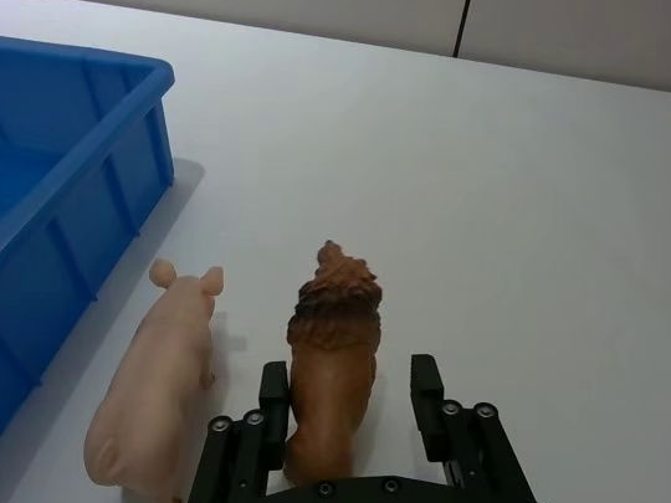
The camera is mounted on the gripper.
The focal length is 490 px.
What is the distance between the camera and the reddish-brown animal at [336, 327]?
The reddish-brown animal at [336, 327] sits about 15.8 centimeters away.
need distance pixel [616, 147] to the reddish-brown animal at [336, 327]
Straight line: 30.4 centimeters.
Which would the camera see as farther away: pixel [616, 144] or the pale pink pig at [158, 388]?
Pixel [616, 144], by depth.
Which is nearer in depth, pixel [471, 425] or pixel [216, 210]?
Pixel [471, 425] is the nearer one.
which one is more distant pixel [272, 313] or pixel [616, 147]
I'd go with pixel [616, 147].
